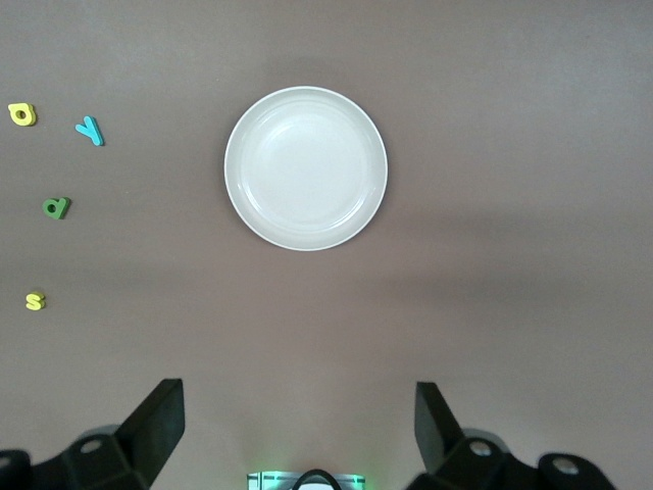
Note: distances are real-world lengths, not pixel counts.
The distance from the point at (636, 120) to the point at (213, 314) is 0.609 m.
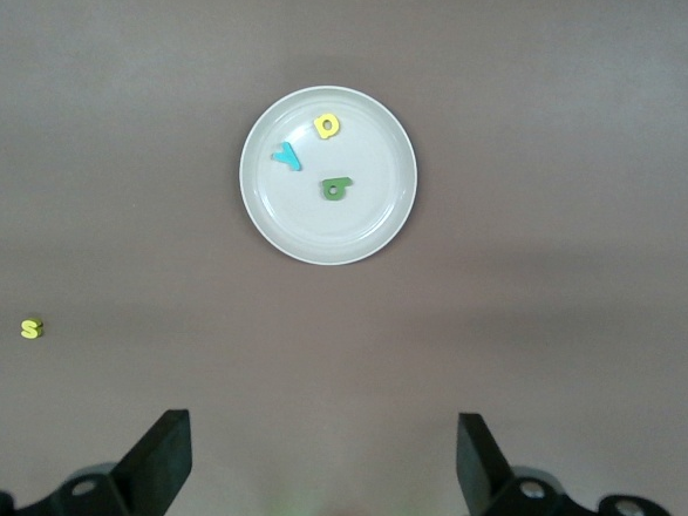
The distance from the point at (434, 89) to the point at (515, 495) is 0.475 m.
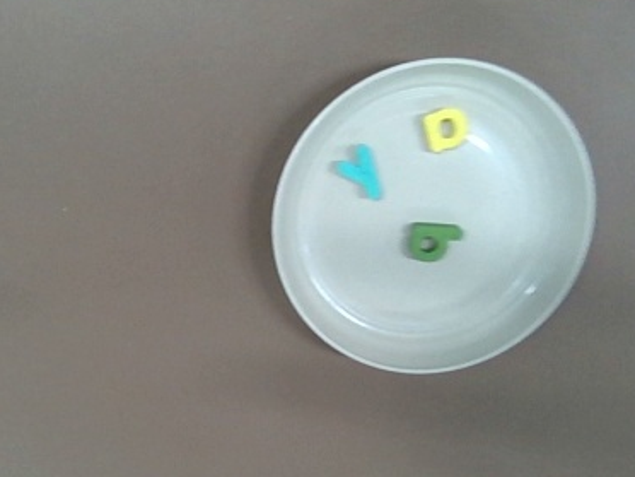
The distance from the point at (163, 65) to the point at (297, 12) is 0.087 m.
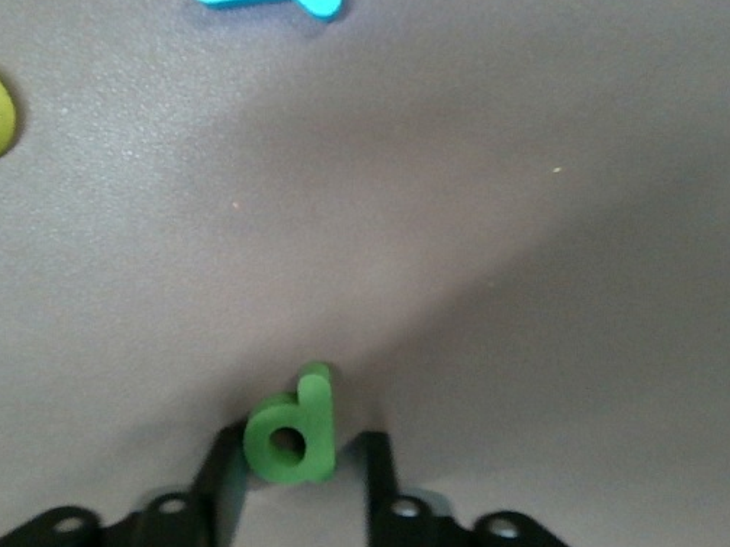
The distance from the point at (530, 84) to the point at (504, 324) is 0.060 m.
